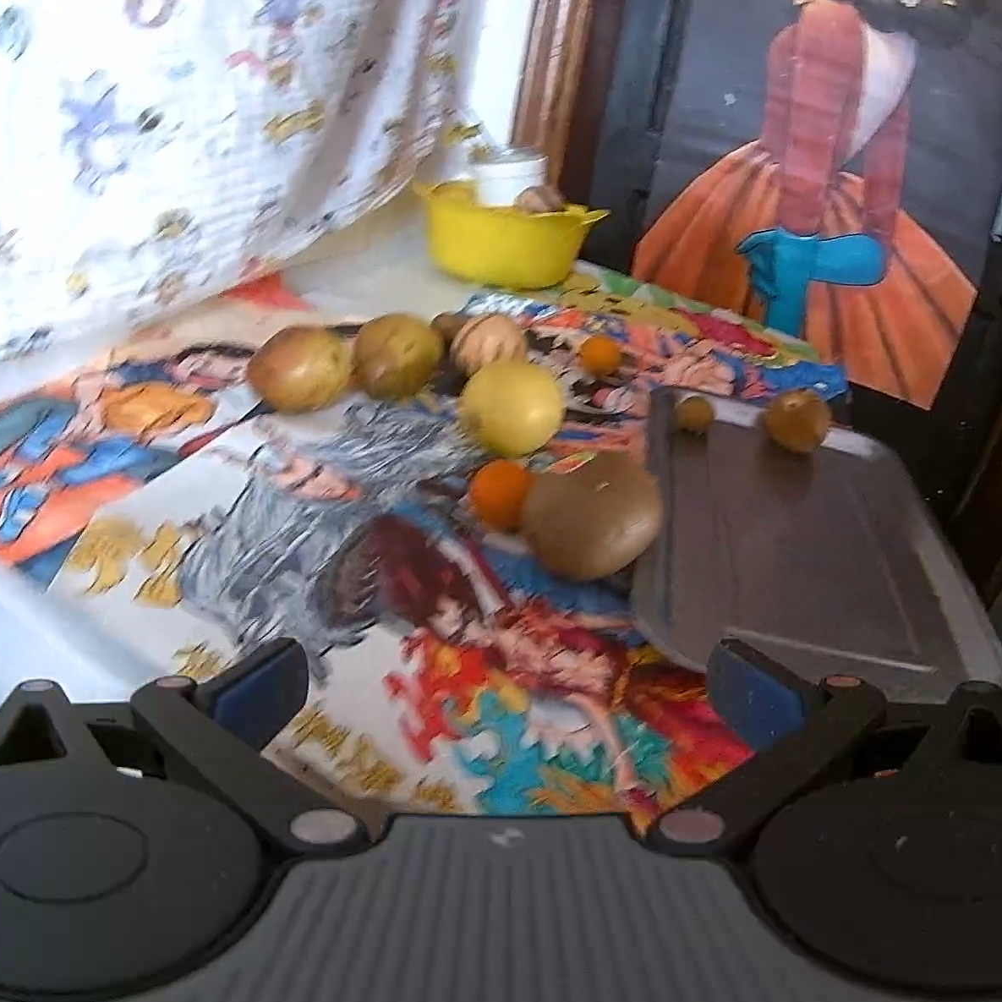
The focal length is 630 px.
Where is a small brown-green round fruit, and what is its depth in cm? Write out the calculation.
Location: (302, 369)
Opposite edges: (268, 404), (337, 335)
Apparent size = sqrt((337 - 268)^2 + (404 - 335)^2) = 98 px
Physical size ≈ 5.5 cm
Depth = focal length * physical size / apparent size = 630 * 5.5 / 98 = 35.4 cm
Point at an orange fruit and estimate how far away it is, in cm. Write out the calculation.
Location: (500, 487)
Opposite edges: (487, 524), (508, 460)
Apparent size = sqrt((508 - 487)^2 + (524 - 460)^2) = 67 px
Physical size ≈ 3.1 cm
Depth = focal length * physical size / apparent size = 630 * 3.1 / 67 = 29.1 cm
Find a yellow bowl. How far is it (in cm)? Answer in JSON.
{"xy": [500, 246], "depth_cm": 61.6}
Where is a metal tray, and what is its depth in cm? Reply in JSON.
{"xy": [819, 560], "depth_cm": 31.7}
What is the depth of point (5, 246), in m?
0.228
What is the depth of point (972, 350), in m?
0.861
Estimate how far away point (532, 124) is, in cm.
71.8
